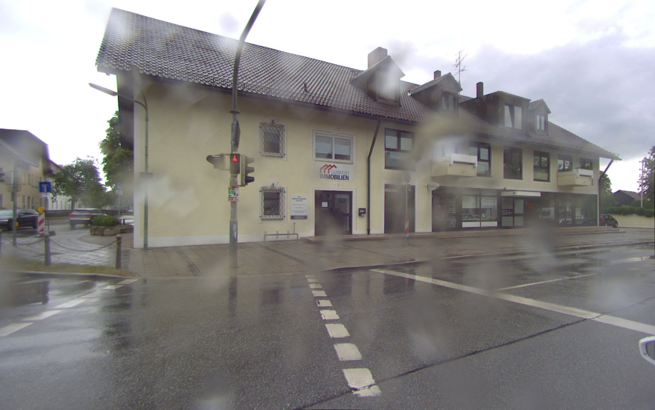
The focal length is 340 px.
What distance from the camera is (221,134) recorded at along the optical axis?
14.0m

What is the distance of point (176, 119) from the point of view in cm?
1316

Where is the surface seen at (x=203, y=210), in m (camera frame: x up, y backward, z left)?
(-0.12, -13.62, 5.15)

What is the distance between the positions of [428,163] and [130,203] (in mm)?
15260

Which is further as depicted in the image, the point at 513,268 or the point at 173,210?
the point at 173,210

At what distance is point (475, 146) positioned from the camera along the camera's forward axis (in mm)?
21966

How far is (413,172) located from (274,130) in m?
8.27

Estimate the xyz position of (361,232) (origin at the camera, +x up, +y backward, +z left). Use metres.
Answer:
(-1.25, -17.33, -1.62)

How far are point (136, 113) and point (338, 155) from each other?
32.7ft

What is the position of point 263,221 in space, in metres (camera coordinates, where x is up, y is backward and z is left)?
(-0.59, -14.87, 2.94)

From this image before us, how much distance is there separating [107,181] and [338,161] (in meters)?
20.3

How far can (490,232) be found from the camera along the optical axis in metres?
20.2

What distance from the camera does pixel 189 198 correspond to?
527 inches

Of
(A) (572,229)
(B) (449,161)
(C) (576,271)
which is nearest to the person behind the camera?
(C) (576,271)

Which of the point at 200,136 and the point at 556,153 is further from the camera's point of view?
the point at 556,153

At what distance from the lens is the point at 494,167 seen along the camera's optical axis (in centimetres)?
2273

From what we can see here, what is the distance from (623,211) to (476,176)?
1108 inches

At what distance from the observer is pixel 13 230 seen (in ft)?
47.6

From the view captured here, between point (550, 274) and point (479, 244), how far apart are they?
6.68m

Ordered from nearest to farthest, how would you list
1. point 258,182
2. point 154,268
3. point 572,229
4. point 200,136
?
point 154,268, point 200,136, point 258,182, point 572,229

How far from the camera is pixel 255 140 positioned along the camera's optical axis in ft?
48.3

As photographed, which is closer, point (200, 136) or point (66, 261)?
point (66, 261)

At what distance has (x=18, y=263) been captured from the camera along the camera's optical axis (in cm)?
883
